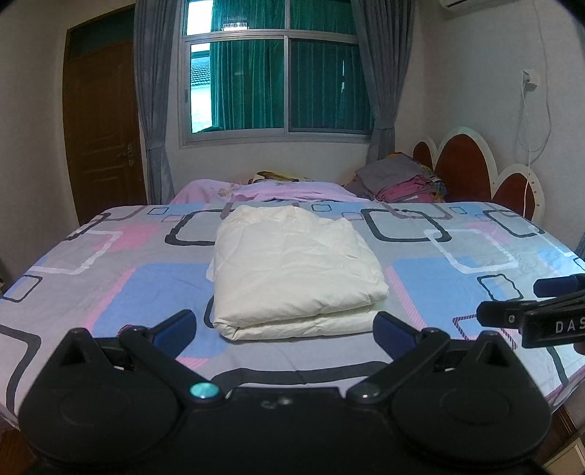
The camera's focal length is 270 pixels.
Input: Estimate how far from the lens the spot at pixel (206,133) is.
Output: The image puts the spot at pixel (206,133) at a depth of 1959 millimetres.
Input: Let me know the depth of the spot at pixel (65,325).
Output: The image puts the spot at pixel (65,325) at a depth of 338 millimetres.
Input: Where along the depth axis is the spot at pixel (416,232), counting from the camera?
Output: The distance between the lens and the spot at pixel (416,232) is 725 millimetres.
